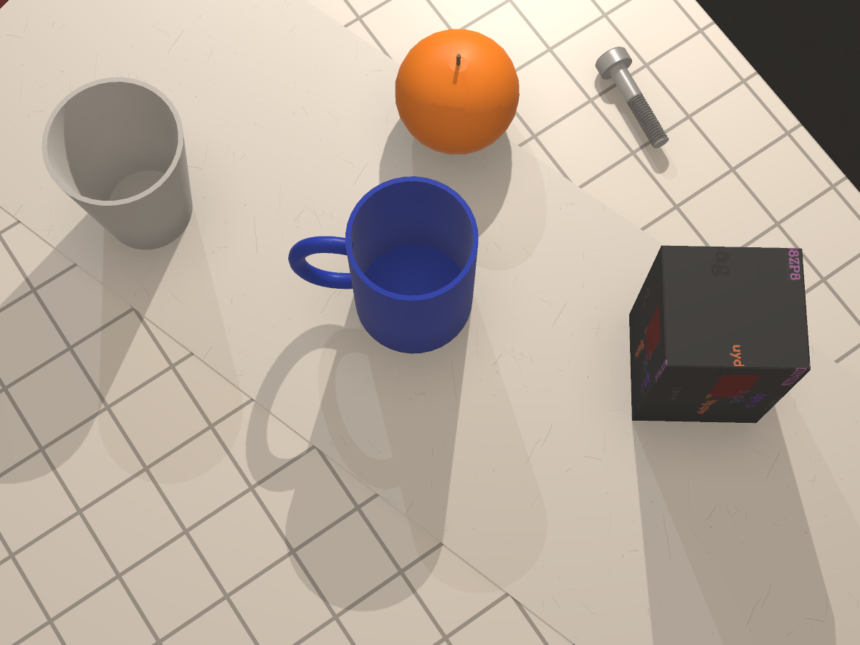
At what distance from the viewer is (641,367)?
0.778 m

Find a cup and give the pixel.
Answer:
[122,160]

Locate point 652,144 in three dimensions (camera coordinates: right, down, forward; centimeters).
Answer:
(14.5, -11.6, 85.6)

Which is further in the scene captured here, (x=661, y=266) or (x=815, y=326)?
(x=815, y=326)

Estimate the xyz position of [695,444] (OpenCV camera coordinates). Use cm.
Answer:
(16.3, 7.5, 80.6)

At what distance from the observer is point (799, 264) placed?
711 millimetres

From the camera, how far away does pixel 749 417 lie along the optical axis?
0.796 meters

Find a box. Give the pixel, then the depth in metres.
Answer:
(718,333), 0.699 metres

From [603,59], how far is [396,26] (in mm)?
143

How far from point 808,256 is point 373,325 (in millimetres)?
285

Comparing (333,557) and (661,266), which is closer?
(661,266)

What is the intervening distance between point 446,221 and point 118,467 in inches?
9.83

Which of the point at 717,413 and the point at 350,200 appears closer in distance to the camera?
the point at 717,413

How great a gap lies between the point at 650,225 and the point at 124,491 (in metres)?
0.372

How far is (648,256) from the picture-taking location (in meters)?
0.844

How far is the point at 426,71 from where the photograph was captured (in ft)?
2.646

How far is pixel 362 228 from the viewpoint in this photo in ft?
2.529

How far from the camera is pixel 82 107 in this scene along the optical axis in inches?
30.62

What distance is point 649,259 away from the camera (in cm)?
84.3
